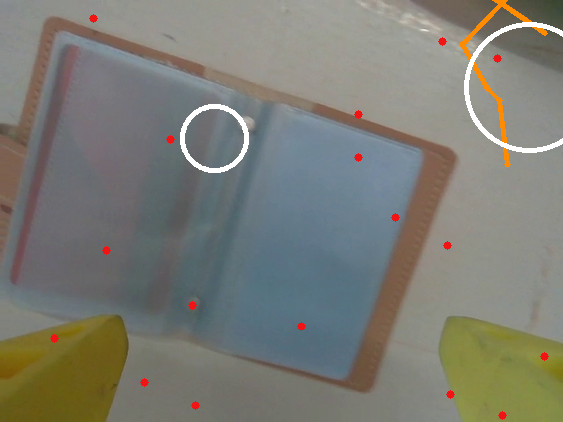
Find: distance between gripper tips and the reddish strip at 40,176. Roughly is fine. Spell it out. one hundred millimetres
